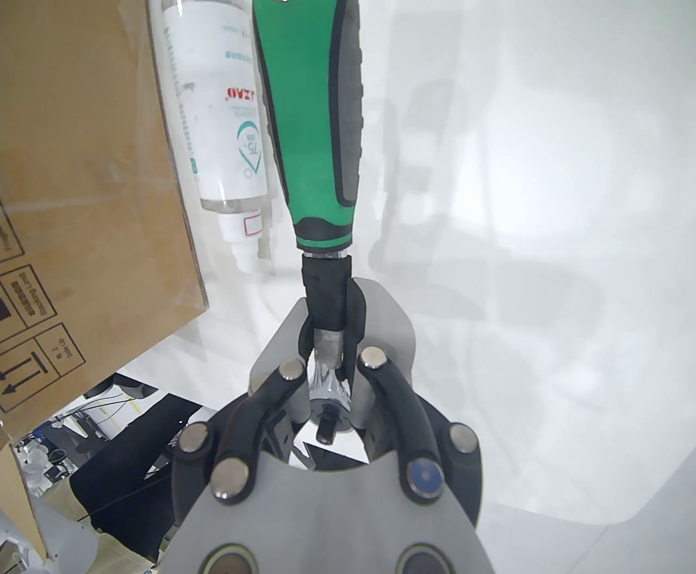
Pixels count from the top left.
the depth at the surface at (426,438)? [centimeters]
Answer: Roughly 6.7 cm.
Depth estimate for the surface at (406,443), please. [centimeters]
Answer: It's roughly 6.6 cm from the lens.
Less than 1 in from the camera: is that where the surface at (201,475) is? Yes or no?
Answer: No
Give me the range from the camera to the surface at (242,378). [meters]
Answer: About 0.297 m from the camera.
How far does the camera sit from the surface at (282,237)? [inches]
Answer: 7.4 in or so.
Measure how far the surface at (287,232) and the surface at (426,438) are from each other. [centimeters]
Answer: About 15.3 cm, straight-line.
